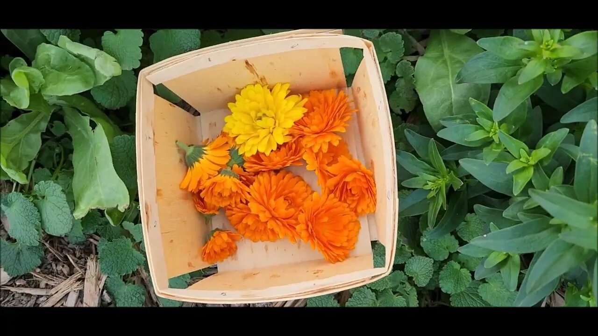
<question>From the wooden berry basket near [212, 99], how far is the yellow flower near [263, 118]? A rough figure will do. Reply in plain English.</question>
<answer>Roughly 4 centimeters in a straight line.</answer>
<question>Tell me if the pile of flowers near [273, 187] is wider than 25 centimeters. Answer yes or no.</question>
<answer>no</answer>
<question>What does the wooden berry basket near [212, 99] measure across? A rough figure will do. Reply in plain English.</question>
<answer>Looks like 16 centimeters.</answer>
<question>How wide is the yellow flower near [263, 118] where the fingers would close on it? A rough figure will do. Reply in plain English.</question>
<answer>5 centimeters wide.</answer>
